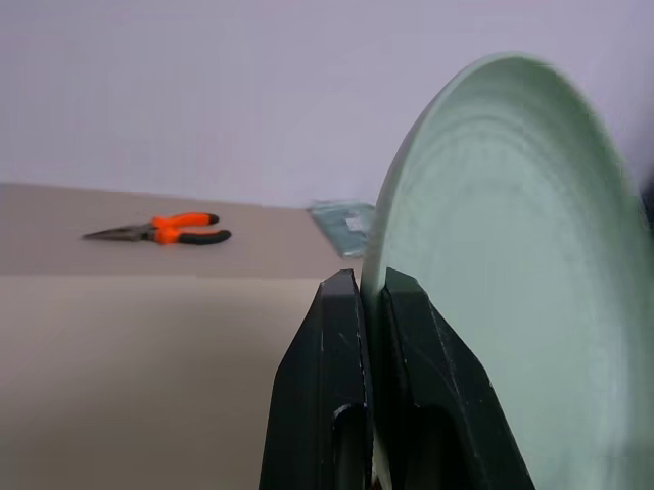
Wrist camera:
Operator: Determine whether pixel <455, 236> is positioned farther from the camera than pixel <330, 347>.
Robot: Yes.
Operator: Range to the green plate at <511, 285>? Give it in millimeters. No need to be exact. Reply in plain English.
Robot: It's 155mm away.
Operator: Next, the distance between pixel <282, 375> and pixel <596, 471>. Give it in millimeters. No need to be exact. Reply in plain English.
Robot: Just about 179mm.
